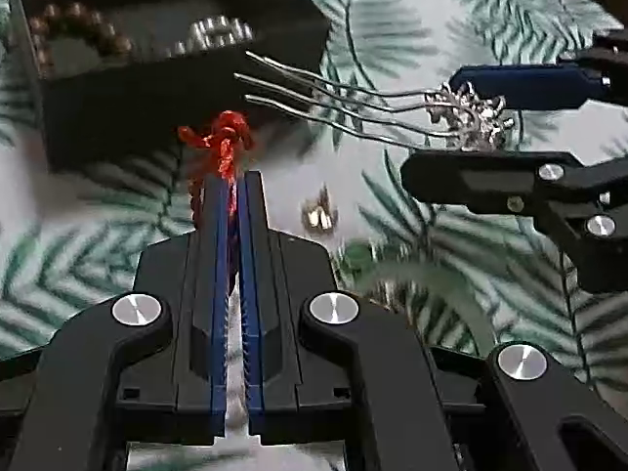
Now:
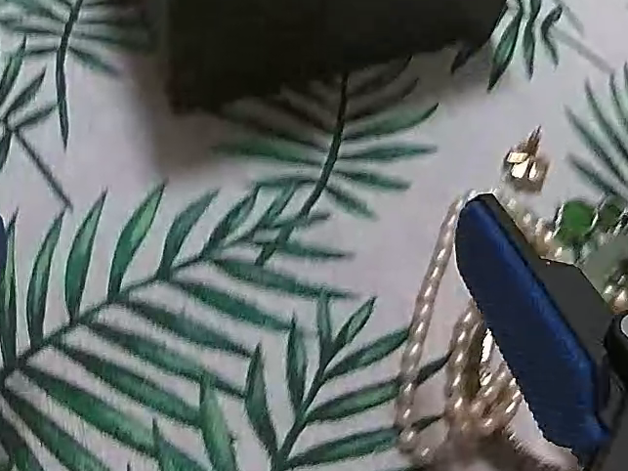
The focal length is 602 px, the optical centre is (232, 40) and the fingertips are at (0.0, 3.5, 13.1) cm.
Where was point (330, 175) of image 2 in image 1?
[164, 219]
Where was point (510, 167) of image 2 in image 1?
[307, 216]
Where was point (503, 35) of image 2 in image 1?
[317, 116]
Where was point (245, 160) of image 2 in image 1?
[102, 207]
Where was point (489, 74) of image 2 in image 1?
[301, 146]
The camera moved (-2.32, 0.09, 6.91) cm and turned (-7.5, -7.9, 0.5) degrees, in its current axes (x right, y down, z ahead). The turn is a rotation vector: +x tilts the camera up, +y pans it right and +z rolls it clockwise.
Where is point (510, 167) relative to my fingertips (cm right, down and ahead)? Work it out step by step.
Match in image 1: (307, 216)
Lens distortion: too large to triangulate
Estimated depth: about 17.3 cm
Right of the camera: about 8.8 cm
Down from the camera: about 4.0 cm
Offset = (right, down, depth) - fingertips = (8.8, 4.0, 17.3) - (0.0, 3.5, 13.1) = (8.8, 0.5, 4.2) cm
If I closed now, would that point be between the fingertips? no
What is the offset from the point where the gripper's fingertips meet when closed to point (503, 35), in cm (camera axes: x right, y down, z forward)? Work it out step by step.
Match in image 1: (317, 116)
Lens distortion: too large to triangulate
Estimated depth: about 21.8 cm
Right of the camera: about 10.6 cm
Down from the camera: about -0.2 cm
Offset = (right, down, depth) - fingertips = (10.6, -0.2, 21.8) - (0.0, 3.5, 13.1) = (10.6, -3.7, 8.7) cm
If I closed now, would that point be between the fingertips? no
